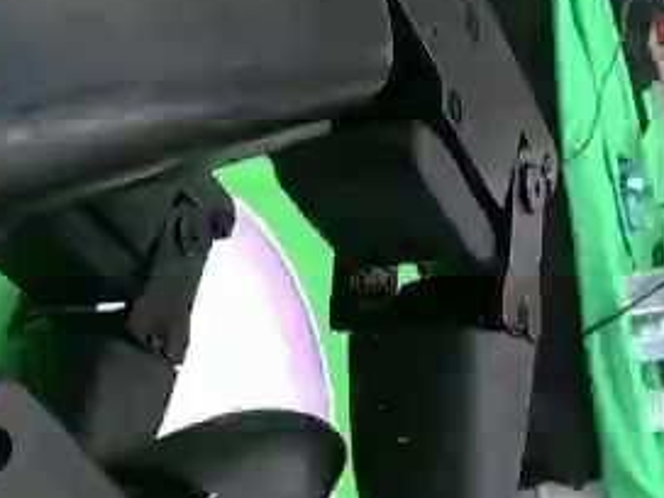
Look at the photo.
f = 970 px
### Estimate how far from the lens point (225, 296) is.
42.9 cm

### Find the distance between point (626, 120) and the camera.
115.9 cm

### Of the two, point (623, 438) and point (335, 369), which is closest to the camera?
point (335, 369)

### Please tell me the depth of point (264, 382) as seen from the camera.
44.3 cm

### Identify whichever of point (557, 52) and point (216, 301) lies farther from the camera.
point (557, 52)

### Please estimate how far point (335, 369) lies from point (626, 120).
76.0 cm

